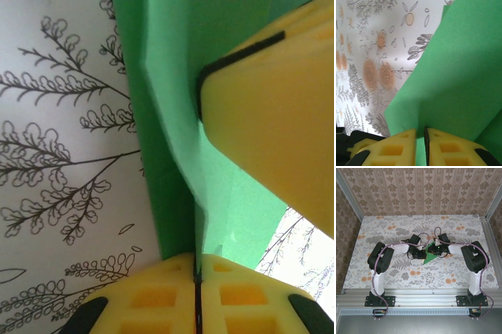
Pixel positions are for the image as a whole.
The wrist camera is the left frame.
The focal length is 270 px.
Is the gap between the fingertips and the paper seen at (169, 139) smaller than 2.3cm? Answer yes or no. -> no
